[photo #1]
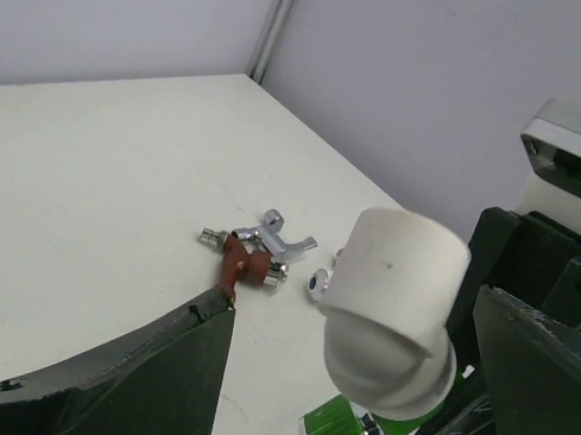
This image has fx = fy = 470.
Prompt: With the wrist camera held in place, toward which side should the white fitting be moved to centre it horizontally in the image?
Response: left

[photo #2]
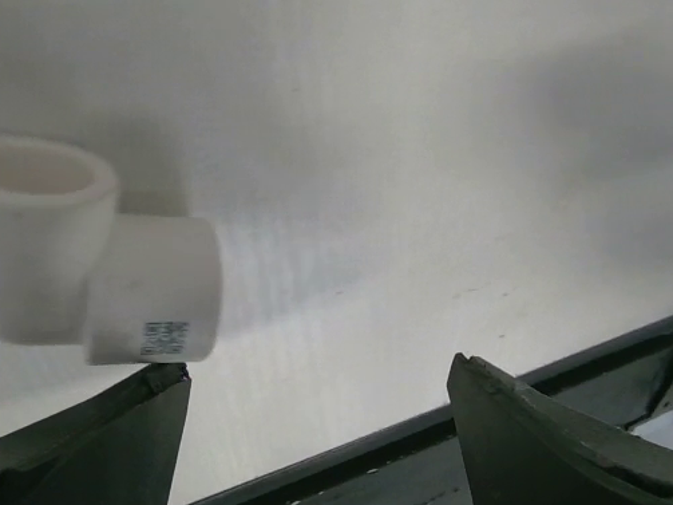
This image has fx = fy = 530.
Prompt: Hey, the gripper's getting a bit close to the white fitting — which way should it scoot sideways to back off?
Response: right

